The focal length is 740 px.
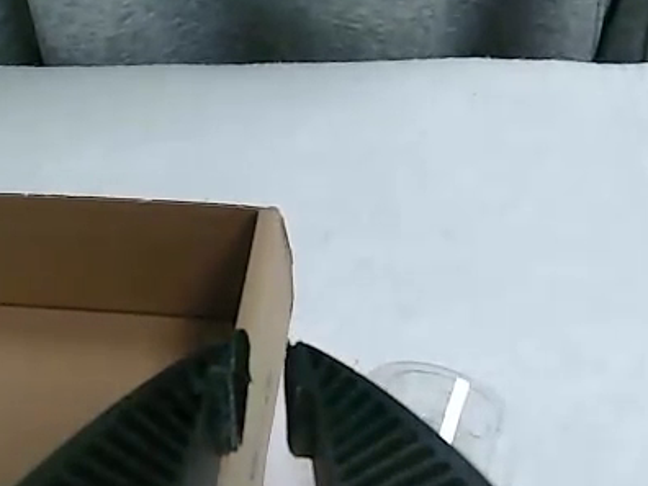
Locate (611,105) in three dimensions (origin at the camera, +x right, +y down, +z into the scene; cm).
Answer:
(12.7, -6.1, 33.1)

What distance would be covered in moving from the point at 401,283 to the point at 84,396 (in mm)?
114

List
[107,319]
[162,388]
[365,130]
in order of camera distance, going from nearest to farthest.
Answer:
[162,388] < [107,319] < [365,130]

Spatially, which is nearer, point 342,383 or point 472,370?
point 342,383

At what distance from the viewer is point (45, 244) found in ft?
0.708

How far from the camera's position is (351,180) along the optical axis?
11.98 inches

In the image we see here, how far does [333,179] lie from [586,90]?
12.6cm

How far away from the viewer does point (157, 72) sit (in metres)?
0.363

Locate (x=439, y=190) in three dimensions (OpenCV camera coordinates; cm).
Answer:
(4.7, -2.1, 29.9)

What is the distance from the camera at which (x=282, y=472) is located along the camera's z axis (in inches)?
7.79

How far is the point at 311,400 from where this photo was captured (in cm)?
12.3

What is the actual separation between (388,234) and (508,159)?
68mm

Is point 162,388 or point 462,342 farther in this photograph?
point 462,342

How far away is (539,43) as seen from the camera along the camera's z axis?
363 mm

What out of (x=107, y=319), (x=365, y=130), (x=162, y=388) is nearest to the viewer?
(x=162, y=388)

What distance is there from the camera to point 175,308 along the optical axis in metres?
0.227

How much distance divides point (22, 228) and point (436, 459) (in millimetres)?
155

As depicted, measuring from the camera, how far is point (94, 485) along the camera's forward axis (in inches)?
3.67

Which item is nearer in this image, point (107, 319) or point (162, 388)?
point (162, 388)

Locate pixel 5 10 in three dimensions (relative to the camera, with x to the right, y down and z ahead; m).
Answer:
(-0.161, -0.118, 0.374)

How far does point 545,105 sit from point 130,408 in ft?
0.891

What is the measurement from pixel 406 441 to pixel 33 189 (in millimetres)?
243

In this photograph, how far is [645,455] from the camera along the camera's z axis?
217 millimetres
